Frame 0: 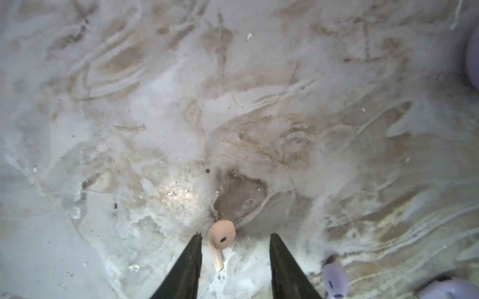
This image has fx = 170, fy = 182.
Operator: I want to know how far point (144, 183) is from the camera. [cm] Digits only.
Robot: 10.7
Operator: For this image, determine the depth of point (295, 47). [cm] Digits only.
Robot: 9.3
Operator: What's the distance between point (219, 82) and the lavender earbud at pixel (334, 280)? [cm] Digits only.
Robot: 13.0
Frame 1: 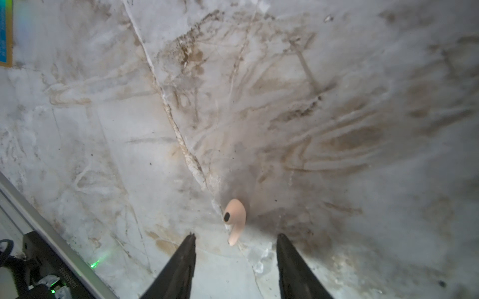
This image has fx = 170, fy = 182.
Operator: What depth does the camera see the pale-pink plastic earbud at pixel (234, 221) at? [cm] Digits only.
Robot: 11.5
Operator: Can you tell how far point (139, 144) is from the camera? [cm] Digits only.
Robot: 14.7
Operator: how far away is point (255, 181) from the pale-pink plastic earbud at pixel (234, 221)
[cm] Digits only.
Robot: 3.0
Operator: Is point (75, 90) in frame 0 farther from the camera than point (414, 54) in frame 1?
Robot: yep
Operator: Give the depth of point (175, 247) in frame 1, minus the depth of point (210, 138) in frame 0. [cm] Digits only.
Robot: 4.2
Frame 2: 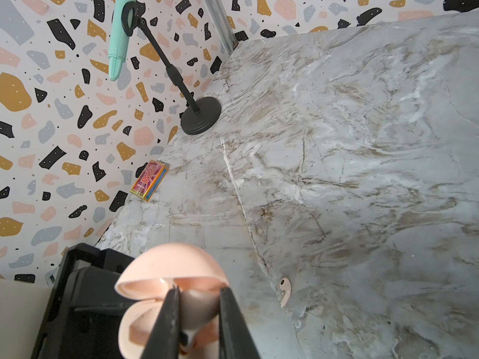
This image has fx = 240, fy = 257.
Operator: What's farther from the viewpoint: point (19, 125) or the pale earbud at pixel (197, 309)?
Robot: point (19, 125)
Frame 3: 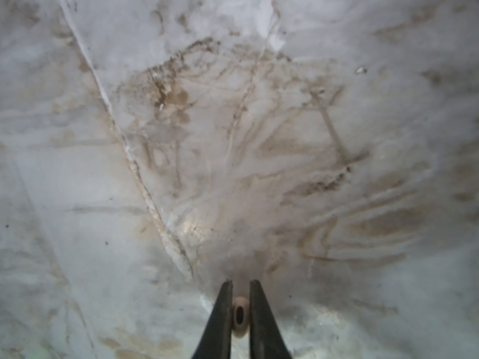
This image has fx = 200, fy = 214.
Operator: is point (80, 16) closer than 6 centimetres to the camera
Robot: nope
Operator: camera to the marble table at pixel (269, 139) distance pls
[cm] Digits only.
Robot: 9.3
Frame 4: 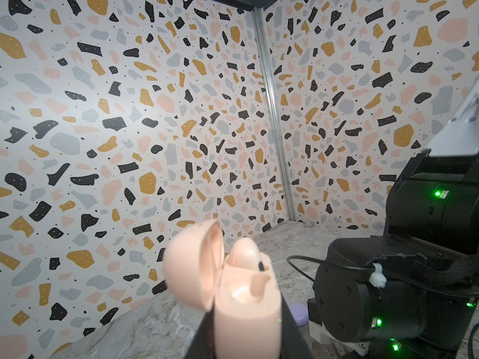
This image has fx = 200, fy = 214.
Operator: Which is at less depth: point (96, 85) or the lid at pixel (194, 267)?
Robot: lid at pixel (194, 267)
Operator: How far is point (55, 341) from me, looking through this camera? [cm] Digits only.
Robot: 50.6
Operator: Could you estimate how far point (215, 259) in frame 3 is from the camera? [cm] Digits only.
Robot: 10.6
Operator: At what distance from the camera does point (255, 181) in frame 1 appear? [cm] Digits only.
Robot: 11.2
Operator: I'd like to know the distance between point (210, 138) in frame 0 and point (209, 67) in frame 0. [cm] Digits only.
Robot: 3.8
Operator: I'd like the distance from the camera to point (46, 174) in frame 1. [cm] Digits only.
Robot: 21.4
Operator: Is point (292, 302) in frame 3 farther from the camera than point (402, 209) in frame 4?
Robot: nope
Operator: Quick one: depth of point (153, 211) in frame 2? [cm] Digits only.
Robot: 51.3
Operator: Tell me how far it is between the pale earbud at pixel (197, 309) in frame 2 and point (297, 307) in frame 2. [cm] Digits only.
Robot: 26.9
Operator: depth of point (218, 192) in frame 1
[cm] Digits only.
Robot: 12.3
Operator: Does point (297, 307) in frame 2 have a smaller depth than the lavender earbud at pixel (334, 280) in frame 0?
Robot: nope
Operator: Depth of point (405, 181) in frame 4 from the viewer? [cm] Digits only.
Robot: 18.8
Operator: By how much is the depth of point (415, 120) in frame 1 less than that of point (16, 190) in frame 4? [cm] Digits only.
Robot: 40.5
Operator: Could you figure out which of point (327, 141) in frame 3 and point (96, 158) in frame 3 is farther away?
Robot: point (96, 158) in frame 3
